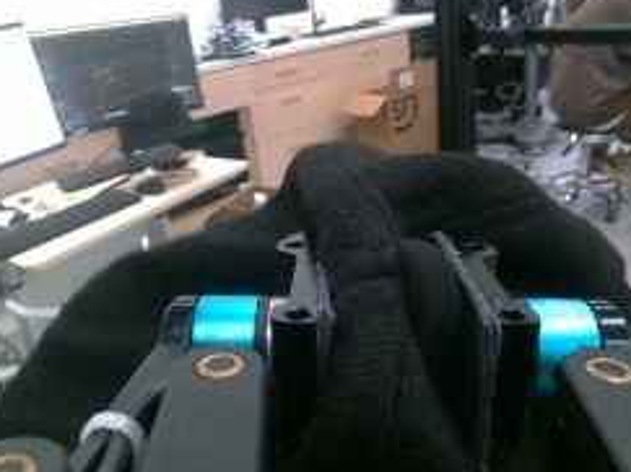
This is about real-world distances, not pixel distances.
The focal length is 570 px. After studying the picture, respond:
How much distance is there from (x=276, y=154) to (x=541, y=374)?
3.148 m

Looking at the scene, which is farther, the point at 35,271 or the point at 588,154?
the point at 588,154

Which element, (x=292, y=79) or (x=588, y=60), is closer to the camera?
(x=588, y=60)

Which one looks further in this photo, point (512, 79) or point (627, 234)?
point (512, 79)

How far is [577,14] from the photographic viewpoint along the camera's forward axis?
7.649 ft

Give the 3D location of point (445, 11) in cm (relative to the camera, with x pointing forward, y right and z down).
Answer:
(146.6, 33.7, -58.2)

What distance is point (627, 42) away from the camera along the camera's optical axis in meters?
1.187

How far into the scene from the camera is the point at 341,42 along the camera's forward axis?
10.759 feet

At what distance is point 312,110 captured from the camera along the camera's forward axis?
10.750 ft

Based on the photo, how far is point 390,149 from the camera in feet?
10.568

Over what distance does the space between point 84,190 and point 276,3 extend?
80.22 inches

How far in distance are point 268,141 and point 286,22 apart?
870 mm

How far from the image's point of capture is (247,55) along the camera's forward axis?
2.994m

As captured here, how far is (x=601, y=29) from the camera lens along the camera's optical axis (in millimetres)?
1214

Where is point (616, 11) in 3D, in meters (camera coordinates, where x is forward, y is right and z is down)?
(2.186, 1.177, -0.878)

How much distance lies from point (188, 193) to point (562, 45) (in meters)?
1.078

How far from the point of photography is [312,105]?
326.7 cm

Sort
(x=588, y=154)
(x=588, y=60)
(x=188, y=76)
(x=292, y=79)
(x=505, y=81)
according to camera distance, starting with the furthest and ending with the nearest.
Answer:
(x=505, y=81), (x=292, y=79), (x=588, y=154), (x=588, y=60), (x=188, y=76)

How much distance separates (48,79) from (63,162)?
17.00 inches

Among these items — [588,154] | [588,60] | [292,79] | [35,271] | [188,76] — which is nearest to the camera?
[35,271]

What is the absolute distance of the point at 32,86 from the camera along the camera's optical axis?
1.606 meters

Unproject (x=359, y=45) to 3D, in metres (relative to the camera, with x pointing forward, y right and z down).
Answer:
(3.374, 0.263, -1.134)

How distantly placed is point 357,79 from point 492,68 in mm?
1090
